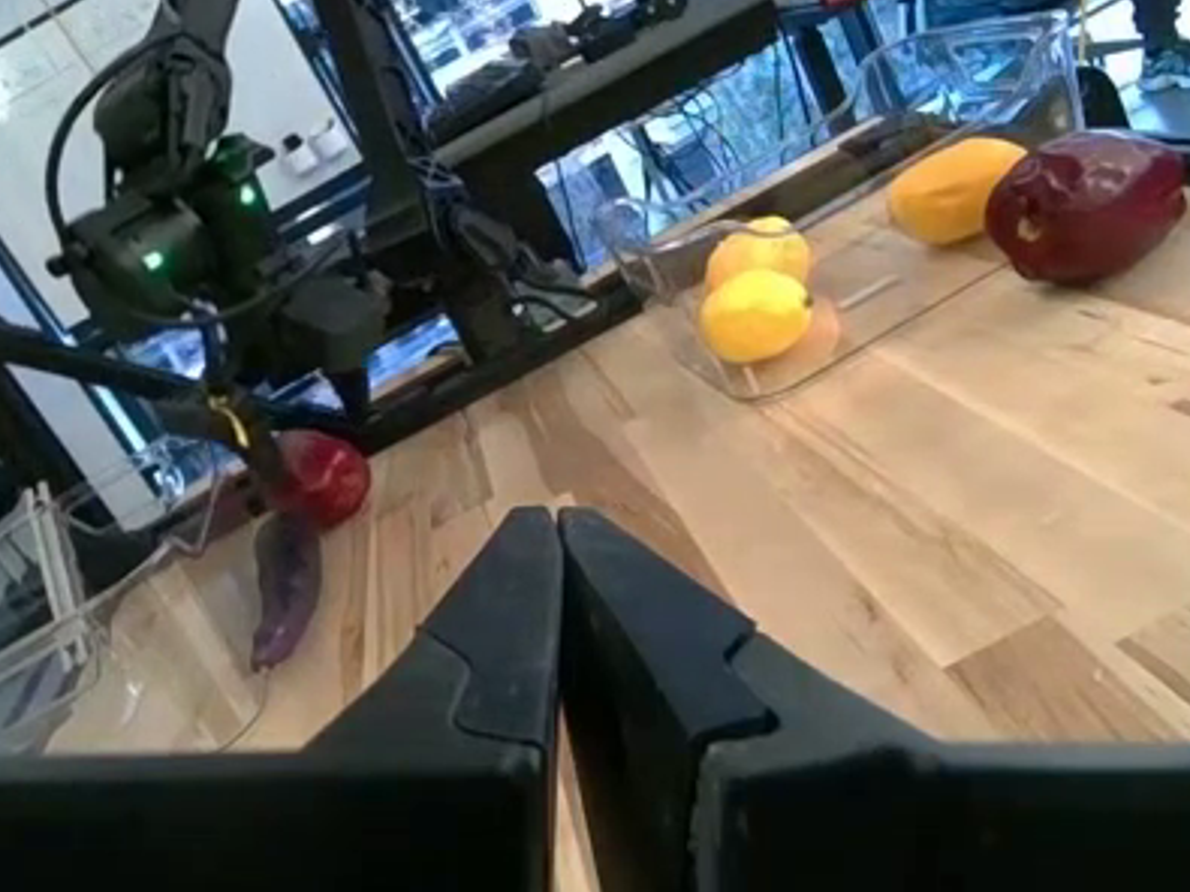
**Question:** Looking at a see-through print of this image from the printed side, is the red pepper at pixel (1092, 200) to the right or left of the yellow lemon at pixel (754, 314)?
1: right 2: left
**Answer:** 1

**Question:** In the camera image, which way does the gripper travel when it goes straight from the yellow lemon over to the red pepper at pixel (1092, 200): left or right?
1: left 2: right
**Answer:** 2

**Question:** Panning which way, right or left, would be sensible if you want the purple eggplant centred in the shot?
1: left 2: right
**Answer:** 1

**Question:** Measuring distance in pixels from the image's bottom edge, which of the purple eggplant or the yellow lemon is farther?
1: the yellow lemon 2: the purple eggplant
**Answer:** 1

